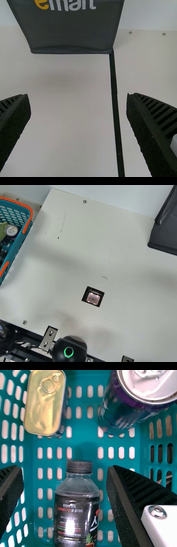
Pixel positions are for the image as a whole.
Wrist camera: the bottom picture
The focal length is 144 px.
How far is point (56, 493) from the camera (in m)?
0.203
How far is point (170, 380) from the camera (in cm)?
9.7
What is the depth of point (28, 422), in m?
0.215
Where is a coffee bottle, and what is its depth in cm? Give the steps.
Position in the image: (76, 517)
Endpoints: (54, 503), (99, 504)
Span in pixels = √((99 − 54)² + (504 − 503)²) = 45 px
Actual span ≈ 6.2 cm
Distance from the camera = focal length × actual span ÷ span in pixels = 144 × 6.2 ÷ 45 = 19.8 cm
